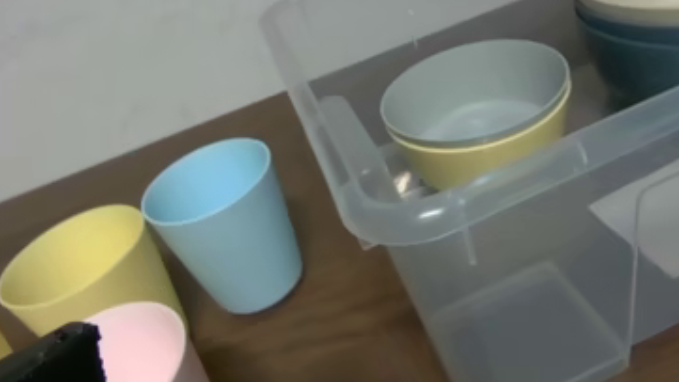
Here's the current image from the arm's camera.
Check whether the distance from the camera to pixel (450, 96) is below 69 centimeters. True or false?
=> True.
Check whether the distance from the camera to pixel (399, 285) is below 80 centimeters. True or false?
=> True.
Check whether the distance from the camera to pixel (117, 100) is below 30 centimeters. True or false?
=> False.
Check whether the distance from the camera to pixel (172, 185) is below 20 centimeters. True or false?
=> False.
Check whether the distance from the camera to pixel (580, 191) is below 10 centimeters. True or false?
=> False.
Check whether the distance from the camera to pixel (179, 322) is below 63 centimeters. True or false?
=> True.
